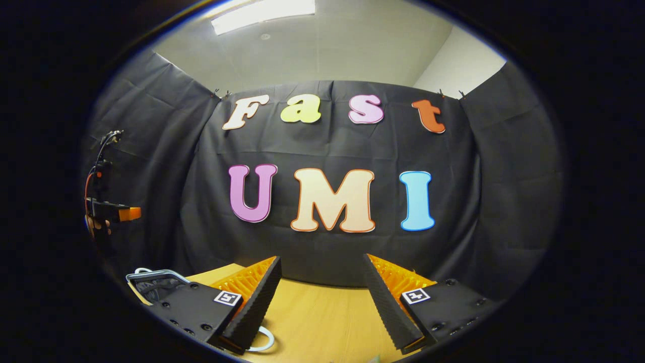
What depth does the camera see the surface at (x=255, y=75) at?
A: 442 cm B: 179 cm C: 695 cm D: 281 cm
B
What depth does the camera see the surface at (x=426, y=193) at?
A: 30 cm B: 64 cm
B
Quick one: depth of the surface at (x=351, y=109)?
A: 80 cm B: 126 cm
A
